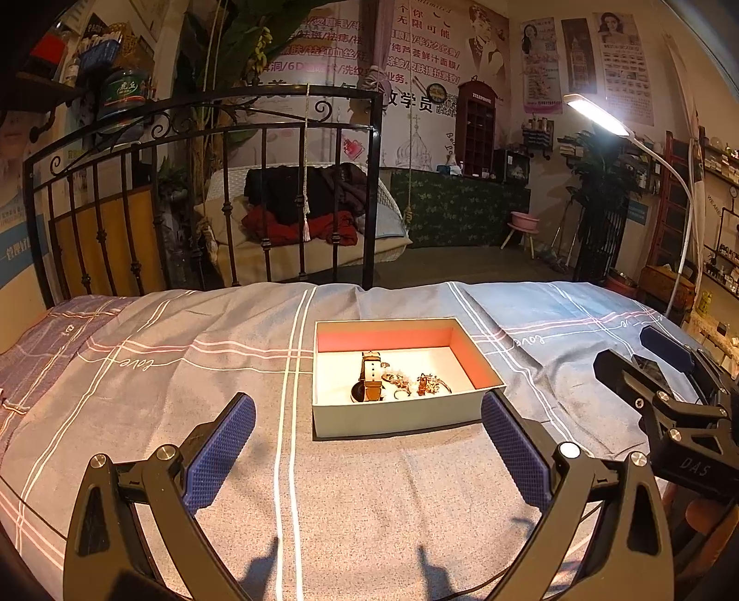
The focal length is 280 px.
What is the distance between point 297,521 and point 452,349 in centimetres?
31.0

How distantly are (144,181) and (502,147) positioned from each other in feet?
11.714

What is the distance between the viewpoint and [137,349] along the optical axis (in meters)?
0.331

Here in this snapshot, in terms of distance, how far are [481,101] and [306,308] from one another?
336.6 centimetres

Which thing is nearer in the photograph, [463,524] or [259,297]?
[463,524]

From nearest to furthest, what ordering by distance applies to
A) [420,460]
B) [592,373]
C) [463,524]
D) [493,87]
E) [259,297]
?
[463,524] < [420,460] < [592,373] < [259,297] < [493,87]

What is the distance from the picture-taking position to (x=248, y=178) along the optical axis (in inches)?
54.02

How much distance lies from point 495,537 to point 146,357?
0.475 meters

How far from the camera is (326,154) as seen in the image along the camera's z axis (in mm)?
2278

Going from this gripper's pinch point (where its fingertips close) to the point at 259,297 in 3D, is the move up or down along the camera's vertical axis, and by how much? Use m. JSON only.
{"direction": "up", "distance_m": 0.059}

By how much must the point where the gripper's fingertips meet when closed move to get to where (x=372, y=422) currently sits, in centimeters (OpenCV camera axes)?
(0.4, 7.0, 12.5)

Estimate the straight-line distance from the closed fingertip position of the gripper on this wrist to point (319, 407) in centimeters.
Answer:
12.8

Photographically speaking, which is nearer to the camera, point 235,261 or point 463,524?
point 463,524

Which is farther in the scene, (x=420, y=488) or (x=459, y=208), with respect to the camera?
(x=459, y=208)

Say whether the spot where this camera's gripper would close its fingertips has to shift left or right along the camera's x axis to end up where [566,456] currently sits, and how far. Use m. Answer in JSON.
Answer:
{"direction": "right", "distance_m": 0.057}

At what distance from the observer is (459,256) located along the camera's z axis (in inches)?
97.09

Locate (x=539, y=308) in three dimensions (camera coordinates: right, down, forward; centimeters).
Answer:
(35.9, -0.7, 52.1)

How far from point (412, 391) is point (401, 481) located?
0.127 metres

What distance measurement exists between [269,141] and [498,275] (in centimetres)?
223.0

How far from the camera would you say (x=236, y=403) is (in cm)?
9.5

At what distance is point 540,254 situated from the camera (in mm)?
2688

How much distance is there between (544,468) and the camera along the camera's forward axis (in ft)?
0.195

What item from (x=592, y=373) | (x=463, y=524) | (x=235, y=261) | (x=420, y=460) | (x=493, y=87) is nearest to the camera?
(x=463, y=524)

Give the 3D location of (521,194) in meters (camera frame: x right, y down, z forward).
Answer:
(1.788, -1.363, 2.774)

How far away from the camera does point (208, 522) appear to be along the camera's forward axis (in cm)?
15.0

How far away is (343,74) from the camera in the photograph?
1.937m

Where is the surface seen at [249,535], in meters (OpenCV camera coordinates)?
(-0.090, 0.169, 0.150)
